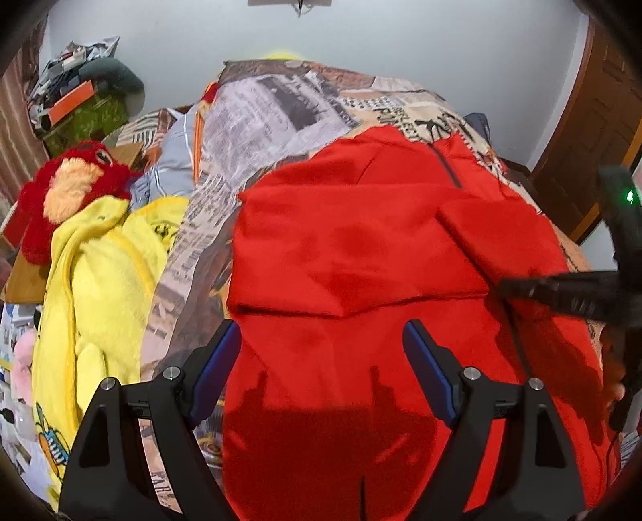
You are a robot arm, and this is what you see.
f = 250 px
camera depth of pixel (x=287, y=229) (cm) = 27.2
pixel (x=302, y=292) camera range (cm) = 22.5
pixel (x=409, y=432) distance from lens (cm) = 13.8
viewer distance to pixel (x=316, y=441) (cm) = 14.4
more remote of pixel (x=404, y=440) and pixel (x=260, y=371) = pixel (x=260, y=371)
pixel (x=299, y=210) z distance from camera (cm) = 28.9
